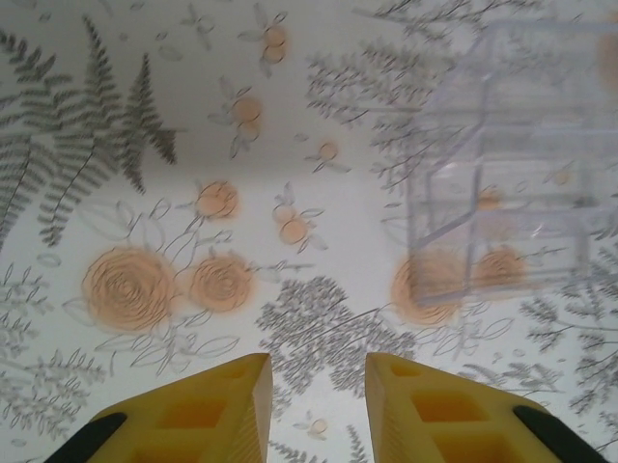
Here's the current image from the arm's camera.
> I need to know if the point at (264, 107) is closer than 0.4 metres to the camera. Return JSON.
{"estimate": true}
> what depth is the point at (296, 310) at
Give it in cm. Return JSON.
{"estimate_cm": 18.7}
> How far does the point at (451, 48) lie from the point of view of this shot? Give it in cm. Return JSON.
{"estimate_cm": 19.1}
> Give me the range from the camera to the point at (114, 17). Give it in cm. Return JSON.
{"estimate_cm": 16.3}
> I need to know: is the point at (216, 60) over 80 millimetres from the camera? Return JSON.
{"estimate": true}
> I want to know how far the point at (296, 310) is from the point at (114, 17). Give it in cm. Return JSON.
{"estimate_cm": 15.6}
